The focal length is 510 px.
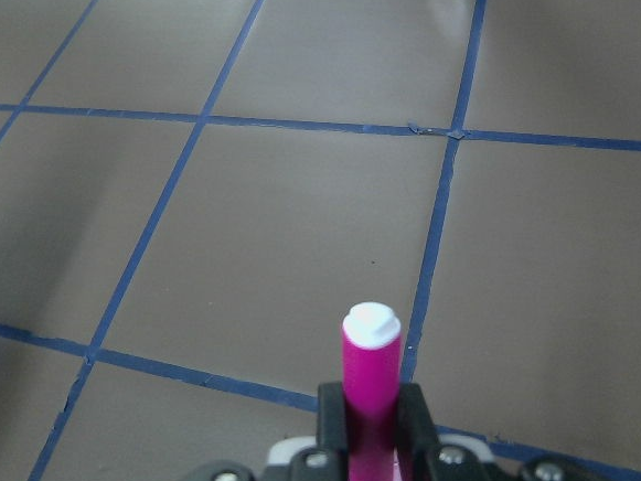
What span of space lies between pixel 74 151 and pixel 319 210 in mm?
284

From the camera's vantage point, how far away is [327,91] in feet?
1.620

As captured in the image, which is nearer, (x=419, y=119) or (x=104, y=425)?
(x=104, y=425)

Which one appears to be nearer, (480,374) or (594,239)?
(480,374)

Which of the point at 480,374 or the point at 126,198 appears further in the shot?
the point at 126,198

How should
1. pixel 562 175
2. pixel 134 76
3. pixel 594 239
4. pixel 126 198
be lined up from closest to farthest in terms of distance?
pixel 594 239, pixel 562 175, pixel 126 198, pixel 134 76

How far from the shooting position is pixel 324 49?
52.3 cm

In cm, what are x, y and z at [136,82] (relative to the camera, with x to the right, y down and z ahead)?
(-20.4, -17.6, 56.8)

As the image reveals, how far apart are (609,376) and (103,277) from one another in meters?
0.395

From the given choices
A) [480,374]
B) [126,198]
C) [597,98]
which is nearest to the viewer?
[480,374]

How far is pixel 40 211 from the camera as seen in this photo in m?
0.504

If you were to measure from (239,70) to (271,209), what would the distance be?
186 millimetres

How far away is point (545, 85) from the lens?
437mm

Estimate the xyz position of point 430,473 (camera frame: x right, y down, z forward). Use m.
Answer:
(0.024, 0.050, 0.110)

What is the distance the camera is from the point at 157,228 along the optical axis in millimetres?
460

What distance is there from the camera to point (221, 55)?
556mm

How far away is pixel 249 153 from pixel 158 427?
0.245 metres

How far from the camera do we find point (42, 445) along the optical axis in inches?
15.12

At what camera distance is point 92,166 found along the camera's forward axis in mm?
518

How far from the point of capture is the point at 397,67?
0.487m

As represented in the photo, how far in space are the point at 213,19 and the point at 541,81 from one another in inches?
14.66

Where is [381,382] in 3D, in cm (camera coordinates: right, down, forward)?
(1.7, 4.0, 14.3)

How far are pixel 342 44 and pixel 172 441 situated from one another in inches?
15.66
